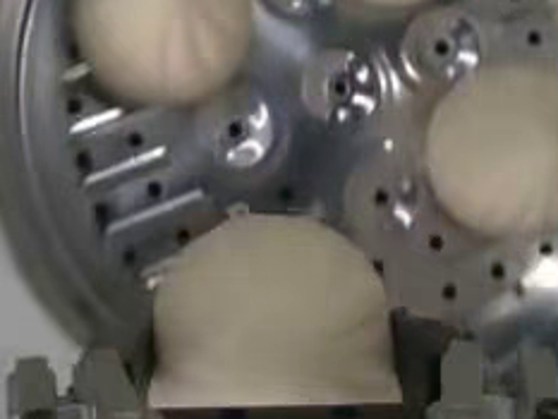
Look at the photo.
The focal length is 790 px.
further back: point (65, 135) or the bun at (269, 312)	point (65, 135)
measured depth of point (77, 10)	31.9 centimetres
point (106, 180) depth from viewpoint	34.1 centimetres
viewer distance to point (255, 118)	34.6 centimetres
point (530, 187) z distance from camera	32.2 centimetres
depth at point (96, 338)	27.1 centimetres
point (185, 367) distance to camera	22.8 centimetres
